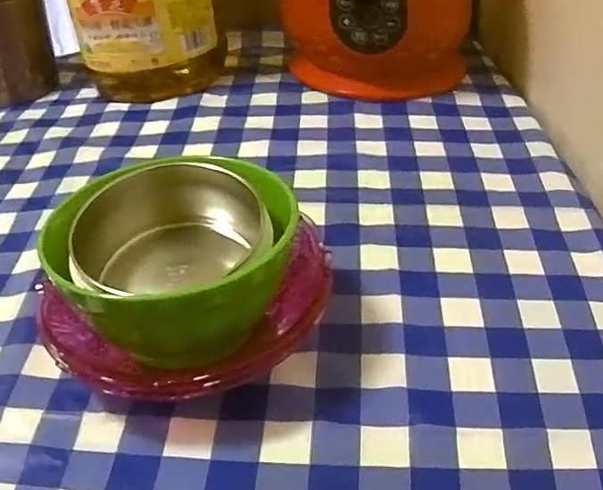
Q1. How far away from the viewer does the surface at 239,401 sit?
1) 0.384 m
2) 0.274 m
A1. 1

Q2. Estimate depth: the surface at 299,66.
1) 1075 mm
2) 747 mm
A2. 2

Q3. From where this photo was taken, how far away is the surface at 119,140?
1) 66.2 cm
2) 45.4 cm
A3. 1

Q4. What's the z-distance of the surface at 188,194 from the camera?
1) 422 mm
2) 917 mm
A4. 1

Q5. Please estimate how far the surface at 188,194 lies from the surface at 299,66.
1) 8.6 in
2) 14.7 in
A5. 2

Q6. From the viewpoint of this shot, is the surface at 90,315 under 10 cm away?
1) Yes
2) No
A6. 2

